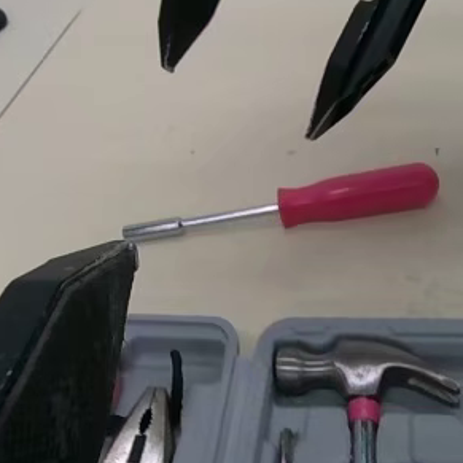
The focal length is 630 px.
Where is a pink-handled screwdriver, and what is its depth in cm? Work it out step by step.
Pixel: (404, 186)
Endpoints: (123, 234), (438, 182)
Span in the image = √((438 - 123)² + (234 - 182)²) = 319 px
Real span ≈ 17.6 cm
Depth = focal length × real span / span in the image = 630 × 17.6 / 319 = 34.8 cm
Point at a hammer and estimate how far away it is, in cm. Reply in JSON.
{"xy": [355, 366], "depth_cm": 25.1}
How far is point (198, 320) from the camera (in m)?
0.276
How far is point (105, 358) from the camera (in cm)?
8.5
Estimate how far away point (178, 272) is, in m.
0.330
